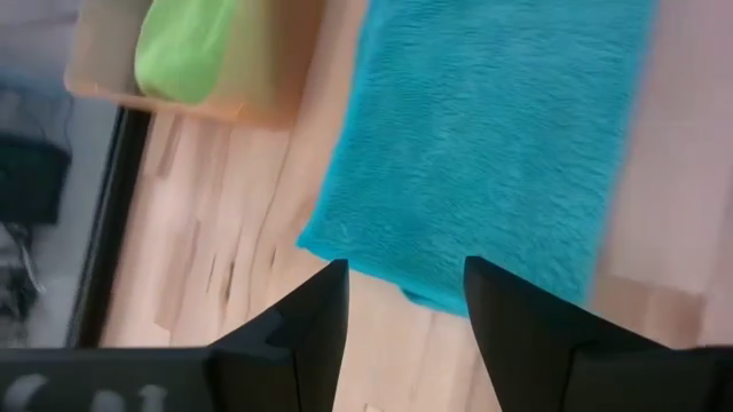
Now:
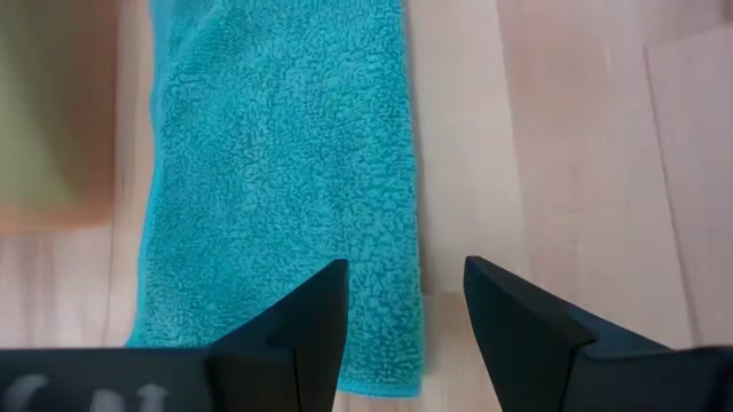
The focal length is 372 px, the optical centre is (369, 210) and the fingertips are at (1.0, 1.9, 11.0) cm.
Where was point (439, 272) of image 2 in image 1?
[613, 256]
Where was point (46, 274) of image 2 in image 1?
[220, 158]
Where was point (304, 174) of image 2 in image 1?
[501, 136]
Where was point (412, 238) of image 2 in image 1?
[604, 218]
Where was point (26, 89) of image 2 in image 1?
out of view
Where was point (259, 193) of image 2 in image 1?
[451, 142]
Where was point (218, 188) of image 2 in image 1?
[410, 127]
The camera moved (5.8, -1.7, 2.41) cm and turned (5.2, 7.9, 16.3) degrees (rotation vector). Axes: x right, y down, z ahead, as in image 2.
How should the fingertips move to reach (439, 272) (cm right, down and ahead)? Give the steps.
Match in image 1: (613, 256)
Lens distortion: small
With the camera's turn undone = (613, 256) rotated by (-5.2, -7.9, -16.3) degrees = (555, 226)
Shift in x = 555 − 439 = 116 px
Pixels from centre = 555 − 369 = 186 px
Depth = (focal length × move right − pixels from centre × move ahead) / shift = (372 × 5.8 − 186 × 2.41) / 116 = (2157.6 − 448.26) / 116 = 1709.34 / 116 = 14.7 cm
Right of the camera = (x − centre x) × depth / focal length = (439 − 369) × 14.7 / 372 = 2.8 cm
Down from the camera = (y − centre y) × depth / focal length = (272 − 210) × 14.7 / 372 = 2.4 cm
Offset = (right, down, depth) − fingertips = (2.8, 2.4, 14.7) − (1.0, 1.9, 11.0) = (1.8, 0.5, 3.7) cm
Between the fingers? no
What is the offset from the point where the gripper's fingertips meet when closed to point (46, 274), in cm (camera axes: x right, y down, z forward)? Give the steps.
Match in image 1: (220, 158)
Lens distortion: small
With the camera's turn undone = (220, 158) rotated by (-5.2, -7.9, -16.3) degrees = (153, 244)
Shift in x = 153 − 46 = 107 px
Pixels from centre = 153 − 369 = -216 px
Depth = (focal length × move right − pixels from centre × move ahead) / shift = (372 × 5.8 − (-216) × 2.41) / 107 = (2157.6 − (-520.56)) / 107 = 2678.16 / 107 = 25.0 cm
Right of the camera ≈ -22.1 cm
Down from the camera ≈ 4.4 cm
Offset = (right, down, depth) − fingertips = (-22.1, 4.4, 25.0) − (1.0, 1.9, 11.0) = (-23.1, 2.5, 14.0) cm
Between the fingers? no
